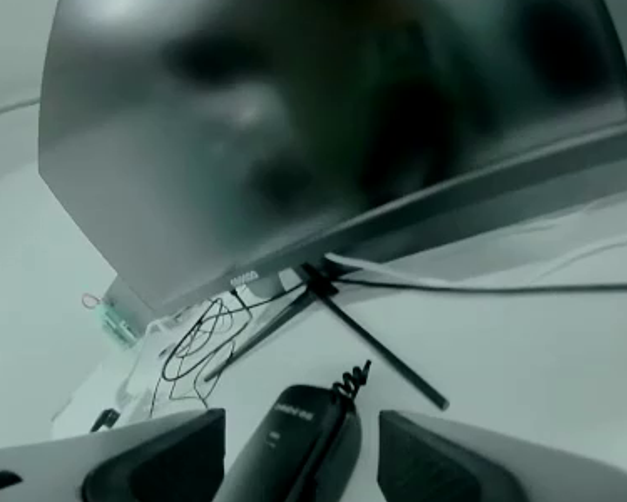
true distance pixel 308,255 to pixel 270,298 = 22.0 cm
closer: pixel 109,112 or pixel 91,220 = pixel 109,112
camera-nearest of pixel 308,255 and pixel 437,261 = pixel 308,255
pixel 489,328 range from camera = 14.6 cm
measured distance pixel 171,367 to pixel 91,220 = 30.2 cm
